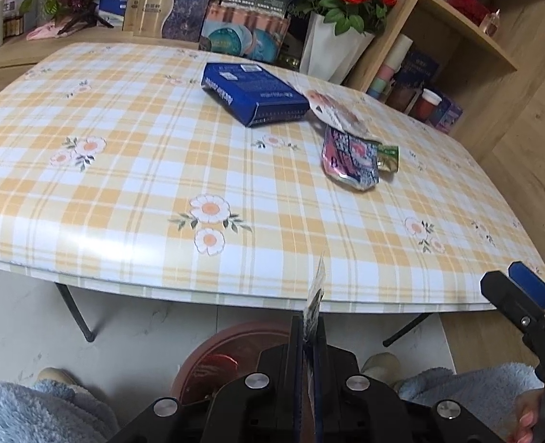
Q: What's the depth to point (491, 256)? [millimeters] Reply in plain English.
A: The camera's distance to point (491, 256) comes out to 399 mm.
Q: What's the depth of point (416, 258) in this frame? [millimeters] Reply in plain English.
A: Point (416, 258) sits 323 mm from the camera.
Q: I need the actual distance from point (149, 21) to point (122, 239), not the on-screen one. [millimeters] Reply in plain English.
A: Straight-line distance, point (149, 21) to point (122, 239): 791 mm.
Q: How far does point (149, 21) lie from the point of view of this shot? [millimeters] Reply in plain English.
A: Point (149, 21) appears at a camera distance of 673 mm.
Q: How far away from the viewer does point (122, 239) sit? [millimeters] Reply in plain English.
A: Relative to the camera, point (122, 239) sits at a depth of 230 mm.
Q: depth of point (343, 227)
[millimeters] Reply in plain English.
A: Point (343, 227) lies at roughly 320 mm from the camera.
